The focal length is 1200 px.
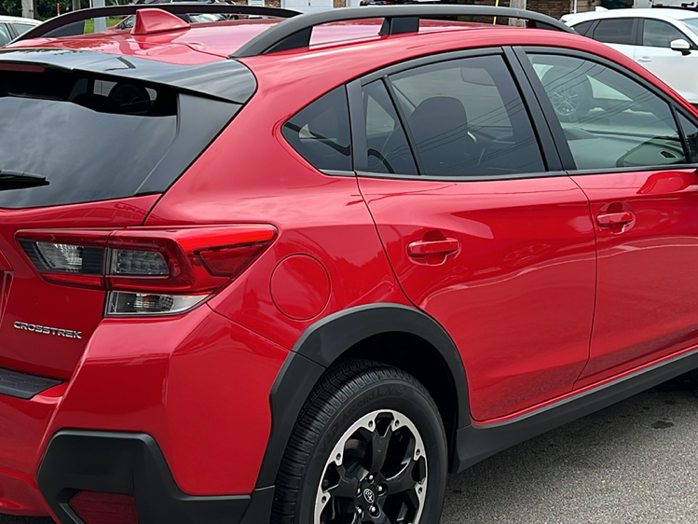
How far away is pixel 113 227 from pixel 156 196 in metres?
0.13

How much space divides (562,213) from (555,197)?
0.06 meters

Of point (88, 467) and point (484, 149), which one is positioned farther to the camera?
point (484, 149)

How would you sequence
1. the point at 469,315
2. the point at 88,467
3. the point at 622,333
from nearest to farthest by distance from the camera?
the point at 88,467, the point at 469,315, the point at 622,333

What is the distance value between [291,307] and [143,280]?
394 mm

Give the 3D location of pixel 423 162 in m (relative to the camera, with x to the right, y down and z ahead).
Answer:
(0.22, -0.30, 3.58)

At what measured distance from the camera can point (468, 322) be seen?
359 cm

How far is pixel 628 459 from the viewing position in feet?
15.4

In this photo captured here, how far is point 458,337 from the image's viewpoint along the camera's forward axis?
3550 millimetres

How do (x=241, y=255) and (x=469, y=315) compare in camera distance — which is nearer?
(x=241, y=255)

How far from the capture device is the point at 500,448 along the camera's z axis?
12.7 feet

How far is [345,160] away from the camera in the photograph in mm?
3362

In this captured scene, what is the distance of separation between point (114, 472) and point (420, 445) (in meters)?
1.00

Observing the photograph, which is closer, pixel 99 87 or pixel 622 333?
pixel 99 87

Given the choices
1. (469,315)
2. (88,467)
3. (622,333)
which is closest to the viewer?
(88,467)

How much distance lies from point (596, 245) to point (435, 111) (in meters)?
0.79

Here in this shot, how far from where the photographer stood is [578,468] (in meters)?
4.61

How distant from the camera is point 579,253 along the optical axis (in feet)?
13.1

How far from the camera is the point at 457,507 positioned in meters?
4.22

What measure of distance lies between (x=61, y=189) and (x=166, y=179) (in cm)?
27

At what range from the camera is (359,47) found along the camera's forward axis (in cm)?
364

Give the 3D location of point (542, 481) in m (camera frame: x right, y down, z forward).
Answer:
(0.73, 0.82, 4.48)

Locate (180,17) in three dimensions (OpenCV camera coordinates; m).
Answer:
(-0.62, -0.89, 4.38)
